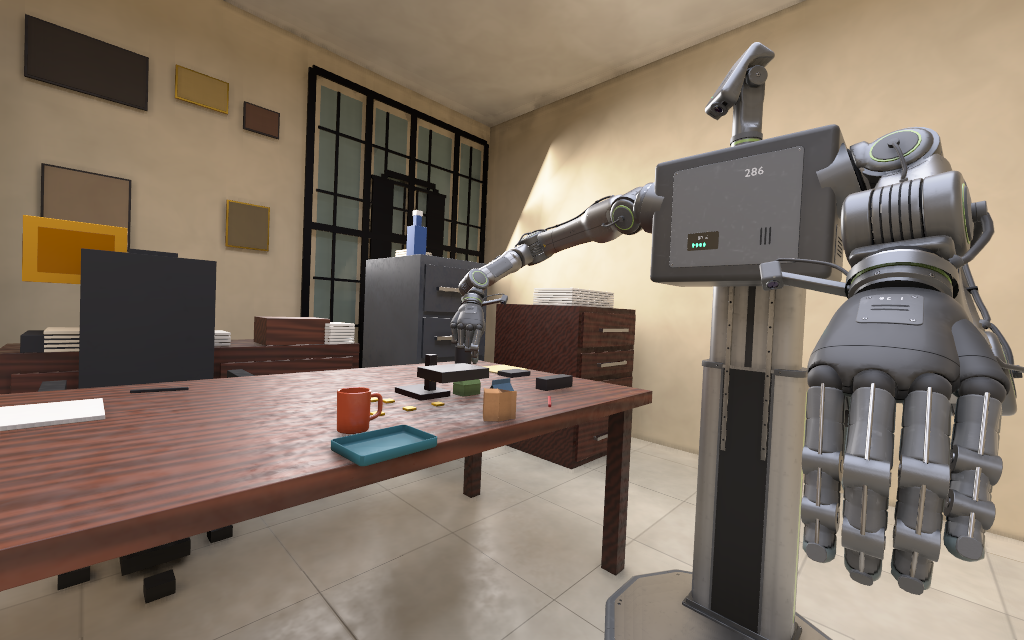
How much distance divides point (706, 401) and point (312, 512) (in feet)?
6.357

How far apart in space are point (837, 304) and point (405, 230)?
3574 millimetres

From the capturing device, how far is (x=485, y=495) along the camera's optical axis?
2.335 metres

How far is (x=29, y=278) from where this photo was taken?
1.634 meters

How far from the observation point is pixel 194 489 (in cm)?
64.6

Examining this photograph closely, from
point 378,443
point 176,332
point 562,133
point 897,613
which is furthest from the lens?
point 562,133

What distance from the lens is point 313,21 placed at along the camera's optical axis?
10.420 ft

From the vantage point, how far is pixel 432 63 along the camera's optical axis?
3.656 m

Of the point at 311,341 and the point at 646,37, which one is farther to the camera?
the point at 646,37

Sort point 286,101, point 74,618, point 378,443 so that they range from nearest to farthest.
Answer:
1. point 378,443
2. point 74,618
3. point 286,101

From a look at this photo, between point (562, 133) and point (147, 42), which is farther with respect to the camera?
point (562, 133)

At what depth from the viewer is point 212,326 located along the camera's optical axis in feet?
6.355

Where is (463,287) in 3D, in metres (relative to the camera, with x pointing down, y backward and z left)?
(-0.098, -1.245, 0.146)

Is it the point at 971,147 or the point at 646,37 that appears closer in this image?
the point at 971,147

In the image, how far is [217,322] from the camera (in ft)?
10.045

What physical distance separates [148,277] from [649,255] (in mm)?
3235

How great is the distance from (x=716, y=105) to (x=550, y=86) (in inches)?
136.60

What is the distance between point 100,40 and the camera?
253.3 centimetres

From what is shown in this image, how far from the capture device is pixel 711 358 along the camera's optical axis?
1118 millimetres

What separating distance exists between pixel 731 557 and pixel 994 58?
3.011 m

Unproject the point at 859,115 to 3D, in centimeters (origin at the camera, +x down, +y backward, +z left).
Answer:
(-126.2, -255.2, -214.5)

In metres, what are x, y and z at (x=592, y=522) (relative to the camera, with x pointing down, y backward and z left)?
(1.022, -2.086, -0.406)

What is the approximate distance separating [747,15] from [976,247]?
3585mm
